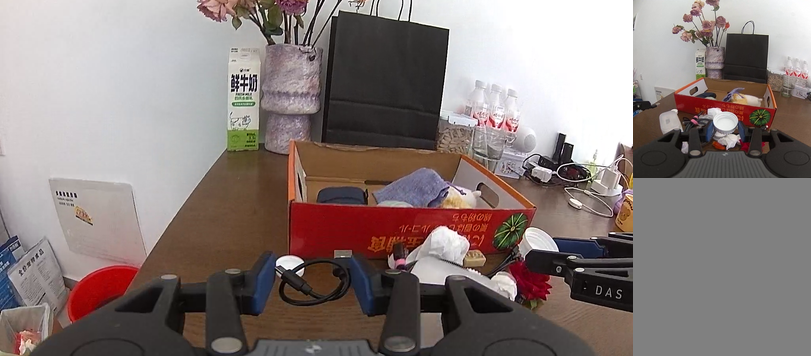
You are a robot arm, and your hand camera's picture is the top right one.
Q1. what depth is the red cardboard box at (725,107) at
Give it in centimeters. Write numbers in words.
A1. Twenty-seven centimetres.

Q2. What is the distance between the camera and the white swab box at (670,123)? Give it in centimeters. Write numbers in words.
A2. Seventeen centimetres.

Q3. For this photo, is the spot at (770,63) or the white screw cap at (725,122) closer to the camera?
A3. The white screw cap at (725,122).

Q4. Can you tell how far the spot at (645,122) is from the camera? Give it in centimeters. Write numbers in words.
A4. Twenty-seven centimetres.

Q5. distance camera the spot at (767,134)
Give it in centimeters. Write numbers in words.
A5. Eight centimetres.

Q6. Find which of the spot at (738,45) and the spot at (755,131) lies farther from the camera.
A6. The spot at (738,45).

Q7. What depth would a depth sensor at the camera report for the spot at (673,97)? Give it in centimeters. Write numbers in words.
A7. Forty-seven centimetres.

